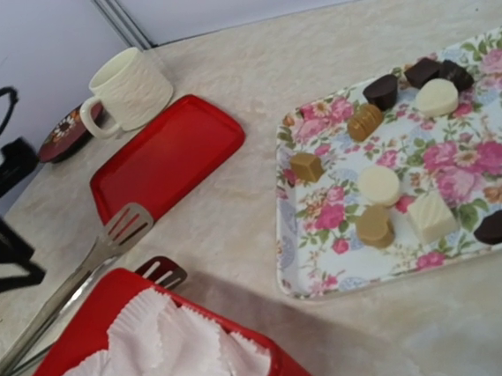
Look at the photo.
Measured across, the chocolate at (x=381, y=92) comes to 28 millimetres.
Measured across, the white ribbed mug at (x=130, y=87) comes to 131 millimetres.
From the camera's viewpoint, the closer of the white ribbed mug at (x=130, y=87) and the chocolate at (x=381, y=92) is the chocolate.
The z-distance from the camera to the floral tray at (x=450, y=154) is 302 millimetres.
